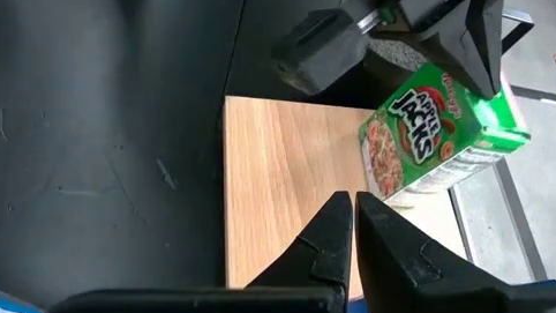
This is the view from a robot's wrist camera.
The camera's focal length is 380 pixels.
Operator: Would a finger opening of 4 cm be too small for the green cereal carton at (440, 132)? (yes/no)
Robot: yes
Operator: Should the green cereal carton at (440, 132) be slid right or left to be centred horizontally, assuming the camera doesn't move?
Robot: left
